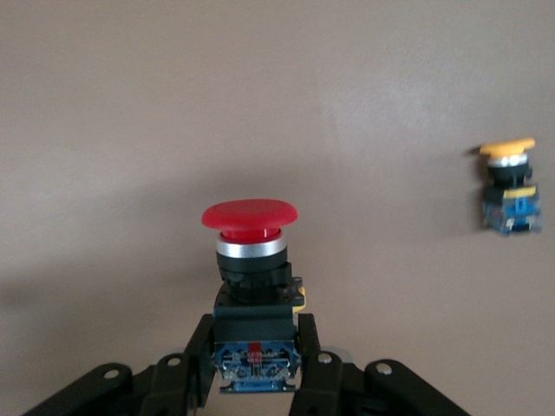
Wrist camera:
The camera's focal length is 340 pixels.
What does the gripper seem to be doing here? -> Grasping a push-button switch
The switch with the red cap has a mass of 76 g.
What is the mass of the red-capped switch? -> 76 g
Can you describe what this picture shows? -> A black gripper has its fingers around a push-button switch with a red mushroom cap, while a similar switch with a yellow-orange cap lies off to the right.
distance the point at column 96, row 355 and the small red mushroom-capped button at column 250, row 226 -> About 14.2 in, straight-line.
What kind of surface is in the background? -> It is a plain, smooth, beige-grey surface.
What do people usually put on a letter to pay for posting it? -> A postage stamp
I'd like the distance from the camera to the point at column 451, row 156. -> The depth is 12.0 in.
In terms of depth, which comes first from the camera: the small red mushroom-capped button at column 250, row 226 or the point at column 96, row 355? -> the small red mushroom-capped button at column 250, row 226
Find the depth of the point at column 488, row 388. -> 13.5 in.
